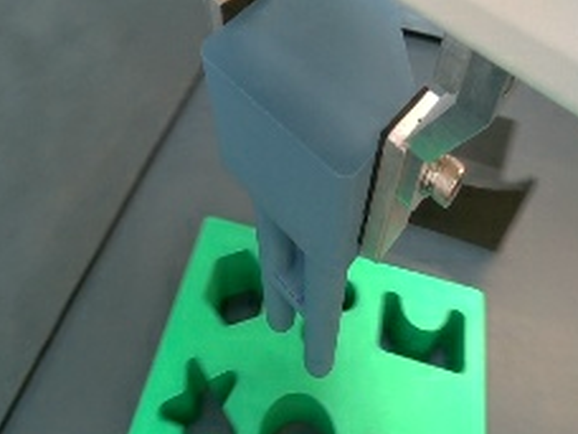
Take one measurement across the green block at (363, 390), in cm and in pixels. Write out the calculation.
Real size ≈ 23.3 cm
Endpoints: (145, 390), (482, 390)
Apparent size = 482 - 145 = 337 px
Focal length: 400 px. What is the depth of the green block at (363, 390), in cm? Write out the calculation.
Distance from the camera = focal length × real size / apparent size = 400 × 23.3 / 337 = 27.7 cm
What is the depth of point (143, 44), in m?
0.413
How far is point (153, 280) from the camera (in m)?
0.376
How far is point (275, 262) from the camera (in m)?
0.201
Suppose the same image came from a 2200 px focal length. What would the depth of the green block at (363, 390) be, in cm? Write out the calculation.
Distance from the camera = focal length × real size / apparent size = 2200 × 23.3 / 337 = 152.1 cm
